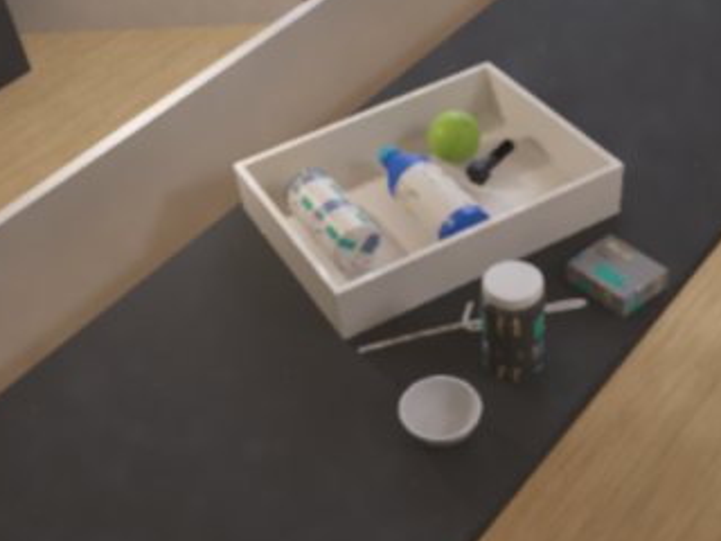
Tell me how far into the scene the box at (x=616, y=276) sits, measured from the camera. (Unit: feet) ~3.9 feet
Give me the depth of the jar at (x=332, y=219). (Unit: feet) ~4.1 feet
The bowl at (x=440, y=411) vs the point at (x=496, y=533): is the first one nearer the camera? Yes
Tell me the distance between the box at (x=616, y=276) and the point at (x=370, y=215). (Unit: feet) ~1.1 feet
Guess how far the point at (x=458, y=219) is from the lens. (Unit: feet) ~4.0 feet
